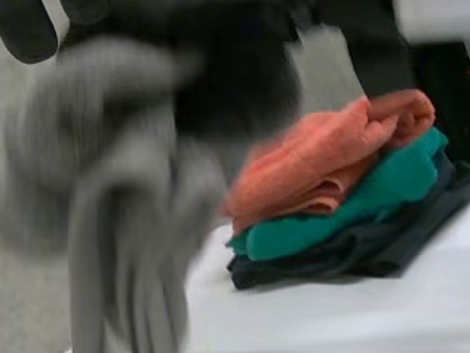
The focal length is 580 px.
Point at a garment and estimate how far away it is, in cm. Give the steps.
Pixel: (401, 180)
Endpoints: (252, 259), (433, 160)
Apparent span = sqrt((433 - 252)^2 + (259 - 160)^2) = 206 px
Physical span: about 20.6 cm
Distance = focal length * physical span / apparent span = 580 * 20.6 / 206 = 58.0 cm
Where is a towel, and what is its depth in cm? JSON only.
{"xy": [141, 80], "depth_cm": 27.1}
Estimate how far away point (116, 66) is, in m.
0.268
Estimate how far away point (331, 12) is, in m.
0.264
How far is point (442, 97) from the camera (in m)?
1.855
